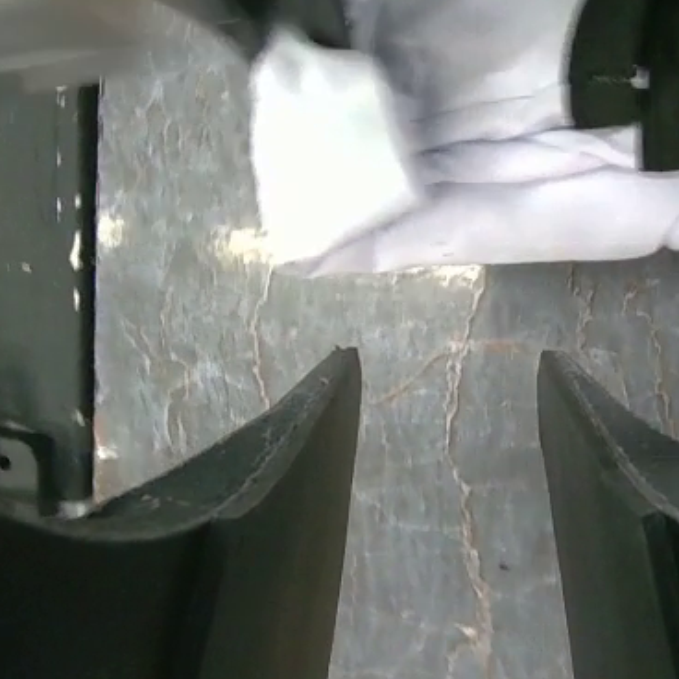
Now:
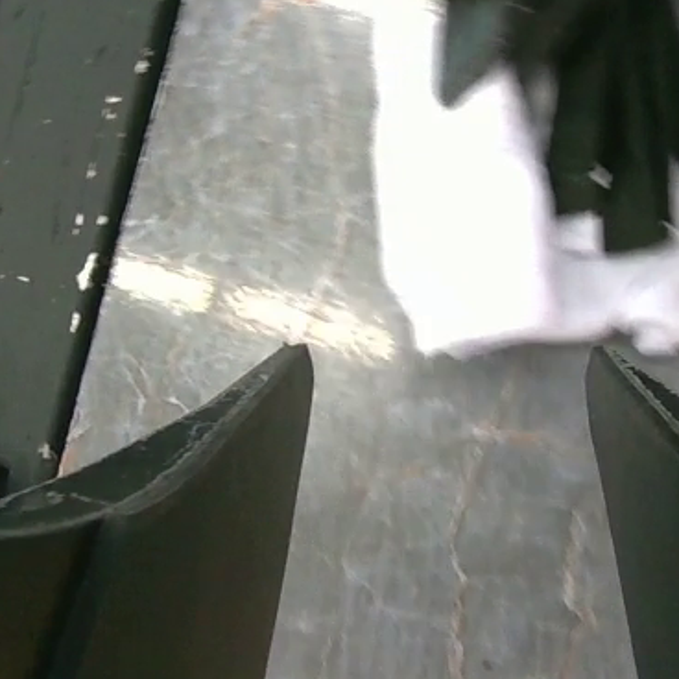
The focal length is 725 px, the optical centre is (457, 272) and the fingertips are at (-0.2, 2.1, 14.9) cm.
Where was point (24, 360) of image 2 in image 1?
[44, 341]
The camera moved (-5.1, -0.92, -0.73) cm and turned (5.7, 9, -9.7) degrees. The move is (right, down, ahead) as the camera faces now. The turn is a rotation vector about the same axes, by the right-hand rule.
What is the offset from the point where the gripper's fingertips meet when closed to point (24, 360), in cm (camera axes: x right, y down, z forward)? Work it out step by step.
In image 1: (44, 341)
Lens distortion: small
Corrected for the turn = (44, 341) rotated by (-5.7, -9, 9.7) degrees = (-142, 336)
Shift in x = -142 - 24 = -166 px
Pixels from centre = -142 - 457 = -599 px
Depth = (focal length · move right - pixels from centre · move ahead) / shift = (725 · (-5.1) - (-599) · (-0.73)) / (-166) = (-3697.5 - 437.27) / (-166) = -4134.77 / (-166) = 24.9 cm
Right of the camera ≈ -15.1 cm
Down from the camera ≈ 3.1 cm
From the fingertips = (right, down, depth) - fingertips = (-15.1, 3.1, 24.9) - (-0.2, 2.1, 14.9) = (-14.9, 1.0, 10.0) cm
Between the fingers? no
